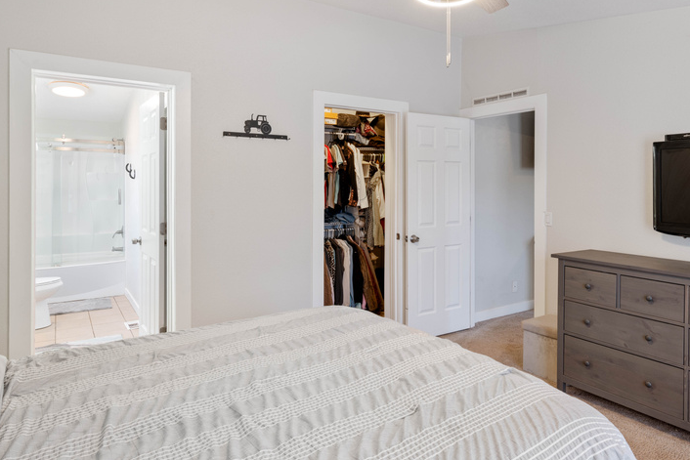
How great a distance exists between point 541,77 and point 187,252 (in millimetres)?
2909

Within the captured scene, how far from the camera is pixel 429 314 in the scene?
390 cm

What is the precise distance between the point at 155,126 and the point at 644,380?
3338 millimetres

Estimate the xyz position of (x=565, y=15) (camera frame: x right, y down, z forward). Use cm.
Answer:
(156, -152, 304)

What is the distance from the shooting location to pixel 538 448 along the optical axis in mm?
1125

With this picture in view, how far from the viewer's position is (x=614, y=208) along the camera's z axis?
10.1 feet

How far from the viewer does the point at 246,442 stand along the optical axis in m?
1.15

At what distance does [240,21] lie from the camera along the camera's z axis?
117 inches

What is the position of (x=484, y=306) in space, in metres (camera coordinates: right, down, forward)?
(1.37, 0.73, 4.46)

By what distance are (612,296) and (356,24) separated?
261 centimetres

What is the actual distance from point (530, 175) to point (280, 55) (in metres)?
2.94

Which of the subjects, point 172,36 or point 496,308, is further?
point 496,308

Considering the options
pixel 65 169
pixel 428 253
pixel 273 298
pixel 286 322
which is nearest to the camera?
pixel 286 322

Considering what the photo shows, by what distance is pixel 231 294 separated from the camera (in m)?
3.09

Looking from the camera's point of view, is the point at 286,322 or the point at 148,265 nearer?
the point at 286,322

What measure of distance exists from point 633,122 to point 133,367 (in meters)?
3.19

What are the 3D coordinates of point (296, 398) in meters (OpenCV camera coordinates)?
(-0.14, 0.48, 1.36)

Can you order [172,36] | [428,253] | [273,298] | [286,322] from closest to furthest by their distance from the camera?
1. [286,322]
2. [172,36]
3. [273,298]
4. [428,253]

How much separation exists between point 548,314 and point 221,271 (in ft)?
7.85

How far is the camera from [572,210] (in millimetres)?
3335

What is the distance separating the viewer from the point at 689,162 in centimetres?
263

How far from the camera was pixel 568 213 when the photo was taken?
3359 mm

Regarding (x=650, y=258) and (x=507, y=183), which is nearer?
(x=650, y=258)
